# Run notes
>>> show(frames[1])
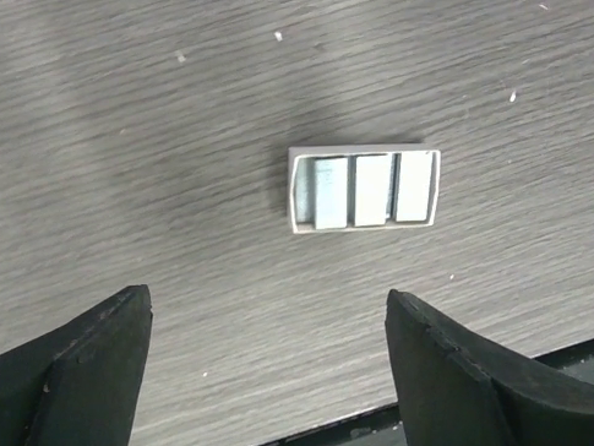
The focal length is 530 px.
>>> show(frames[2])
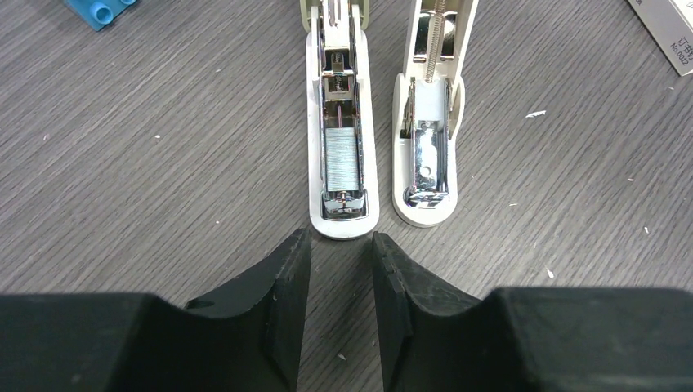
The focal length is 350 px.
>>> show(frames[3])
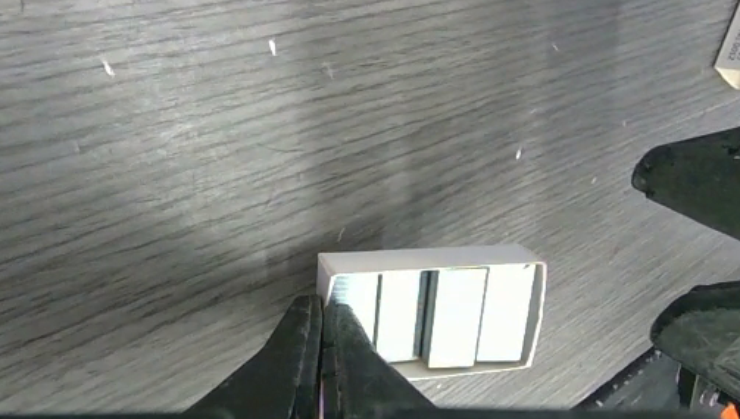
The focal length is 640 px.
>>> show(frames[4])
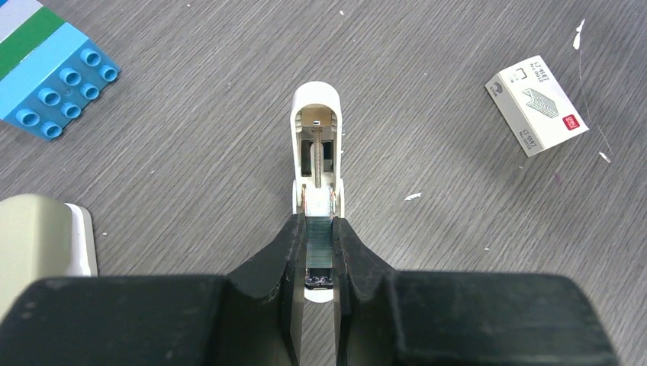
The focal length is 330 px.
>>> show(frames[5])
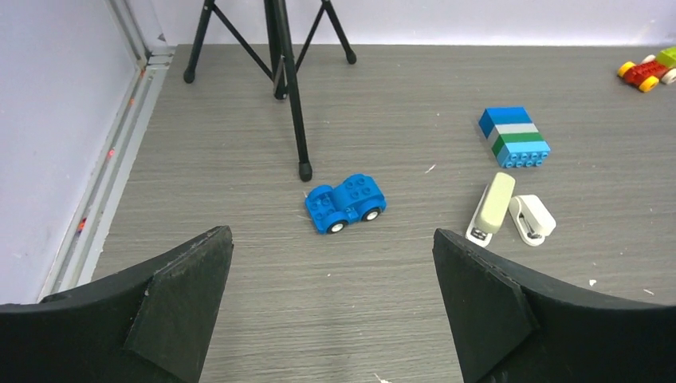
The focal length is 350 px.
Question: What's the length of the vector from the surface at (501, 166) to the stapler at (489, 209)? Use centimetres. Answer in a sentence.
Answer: Between the surface at (501, 166) and the stapler at (489, 209), the distance is 13 centimeters.

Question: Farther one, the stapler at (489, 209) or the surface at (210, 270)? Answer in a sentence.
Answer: Of the stapler at (489, 209) and the surface at (210, 270), the one with the larger depth is the stapler at (489, 209).

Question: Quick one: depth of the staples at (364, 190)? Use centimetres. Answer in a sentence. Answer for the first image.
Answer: The distance between the lens and the staples at (364, 190) is 20 centimeters.

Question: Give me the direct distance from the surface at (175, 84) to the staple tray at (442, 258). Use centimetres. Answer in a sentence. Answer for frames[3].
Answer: Taking depth into account, the surface at (175, 84) and the staple tray at (442, 258) are 7 centimeters apart.

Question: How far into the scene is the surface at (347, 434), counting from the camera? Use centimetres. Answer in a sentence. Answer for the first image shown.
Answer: The surface at (347, 434) appears at a camera distance of 26 centimeters.

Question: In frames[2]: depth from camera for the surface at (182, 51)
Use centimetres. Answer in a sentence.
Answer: The surface at (182, 51) lies at roughly 18 centimeters from the camera.

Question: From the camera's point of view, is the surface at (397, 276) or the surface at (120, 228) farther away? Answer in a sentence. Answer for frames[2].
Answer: Comparing the surface at (397, 276) and the surface at (120, 228), the more distant object is the surface at (120, 228).

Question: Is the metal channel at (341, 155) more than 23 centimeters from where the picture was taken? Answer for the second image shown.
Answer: No.

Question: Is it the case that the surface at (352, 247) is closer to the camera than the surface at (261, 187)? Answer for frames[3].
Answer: No.

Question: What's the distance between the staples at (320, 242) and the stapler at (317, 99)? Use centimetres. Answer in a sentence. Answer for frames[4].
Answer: The estimated distance from the stapler at (317, 99) to the staples at (320, 242) is 7 centimeters.

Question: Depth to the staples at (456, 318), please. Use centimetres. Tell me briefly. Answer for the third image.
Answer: The depth of the staples at (456, 318) is 15 centimeters.

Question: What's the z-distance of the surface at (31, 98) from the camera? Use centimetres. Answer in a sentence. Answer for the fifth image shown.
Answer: The distance between the lens and the surface at (31, 98) is 40 centimeters.

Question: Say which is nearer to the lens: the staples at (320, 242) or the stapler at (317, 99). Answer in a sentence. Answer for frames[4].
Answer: Of the two, the staples at (320, 242) and the stapler at (317, 99), the one nearest the camera is the stapler.

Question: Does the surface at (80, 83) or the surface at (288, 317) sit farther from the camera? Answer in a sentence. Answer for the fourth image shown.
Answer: Measured from the camera, the farther of the surface at (80, 83) and the surface at (288, 317) is the surface at (80, 83).

